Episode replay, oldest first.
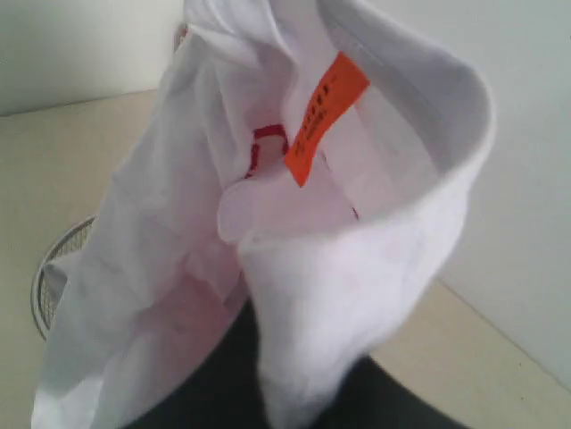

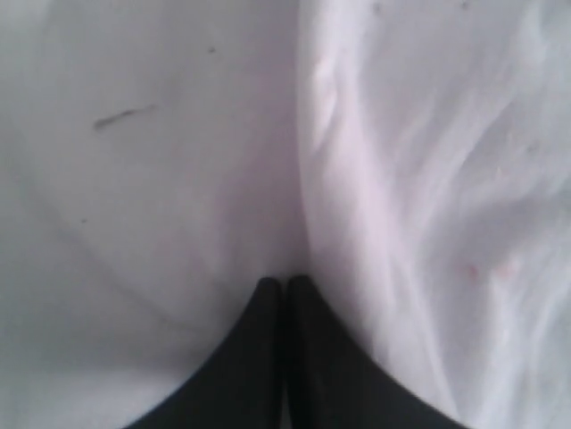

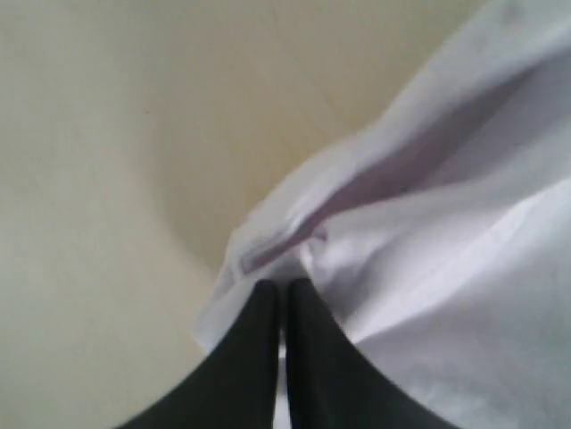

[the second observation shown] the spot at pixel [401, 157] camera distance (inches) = 4.6
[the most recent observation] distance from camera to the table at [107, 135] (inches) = 7.5
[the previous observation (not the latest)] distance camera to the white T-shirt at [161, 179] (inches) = 4.3
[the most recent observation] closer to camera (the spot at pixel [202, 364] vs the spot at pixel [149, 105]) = spot at pixel [202, 364]
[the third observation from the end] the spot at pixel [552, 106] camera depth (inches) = 14.8
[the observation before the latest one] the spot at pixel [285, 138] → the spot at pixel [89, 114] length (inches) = 1.9
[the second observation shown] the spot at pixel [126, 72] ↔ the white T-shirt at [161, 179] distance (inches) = 1.1
